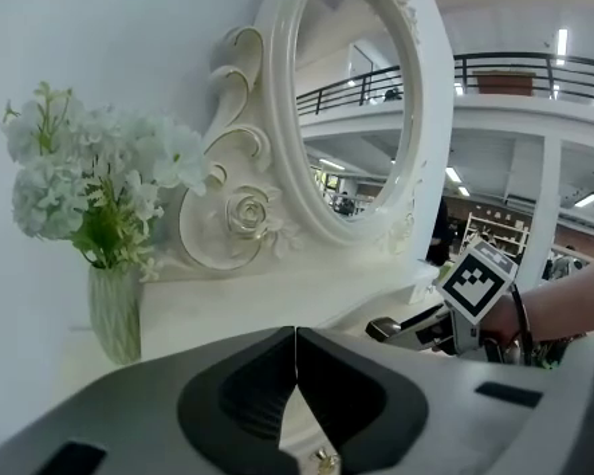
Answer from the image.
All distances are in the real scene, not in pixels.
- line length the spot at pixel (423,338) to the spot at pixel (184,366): 29.6 cm.
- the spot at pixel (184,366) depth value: 6.6 cm.
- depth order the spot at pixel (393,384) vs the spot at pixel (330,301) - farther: The spot at pixel (330,301).
